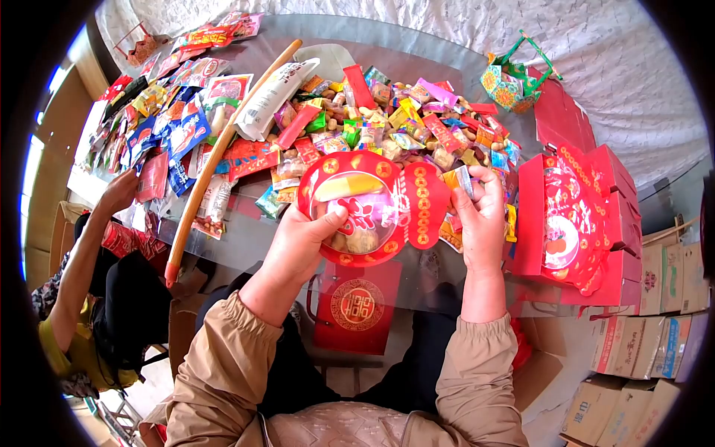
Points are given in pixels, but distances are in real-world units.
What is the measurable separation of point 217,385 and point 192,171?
0.380 m

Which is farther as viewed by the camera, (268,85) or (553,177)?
(553,177)

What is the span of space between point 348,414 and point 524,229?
483mm

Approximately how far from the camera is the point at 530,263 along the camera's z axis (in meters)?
0.353

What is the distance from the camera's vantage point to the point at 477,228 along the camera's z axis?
26.2cm

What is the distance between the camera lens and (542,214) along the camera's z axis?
353 millimetres

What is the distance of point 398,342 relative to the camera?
836mm

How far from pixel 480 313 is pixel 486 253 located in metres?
0.089

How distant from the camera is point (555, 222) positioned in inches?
14.61

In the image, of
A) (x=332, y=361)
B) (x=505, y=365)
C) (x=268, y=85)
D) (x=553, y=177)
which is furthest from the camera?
(x=332, y=361)

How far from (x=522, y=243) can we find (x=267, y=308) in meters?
0.468

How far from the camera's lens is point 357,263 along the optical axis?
0.319m

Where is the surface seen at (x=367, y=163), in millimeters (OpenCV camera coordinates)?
(-4, -76, 266)

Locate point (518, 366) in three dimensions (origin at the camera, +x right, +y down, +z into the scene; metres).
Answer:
(0.583, 0.550, 0.640)

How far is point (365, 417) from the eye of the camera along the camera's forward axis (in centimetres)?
27.1

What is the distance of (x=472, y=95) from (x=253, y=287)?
0.951 metres

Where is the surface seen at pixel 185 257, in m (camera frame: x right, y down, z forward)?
(-0.886, 0.144, 0.829)

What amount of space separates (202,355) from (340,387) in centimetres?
68.1

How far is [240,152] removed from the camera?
1.228ft

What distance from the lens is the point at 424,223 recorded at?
0.931ft

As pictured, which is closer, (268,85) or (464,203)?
(464,203)

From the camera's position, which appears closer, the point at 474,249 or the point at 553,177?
the point at 474,249

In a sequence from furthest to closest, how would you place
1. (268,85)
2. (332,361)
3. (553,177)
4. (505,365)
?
(332,361)
(553,177)
(268,85)
(505,365)
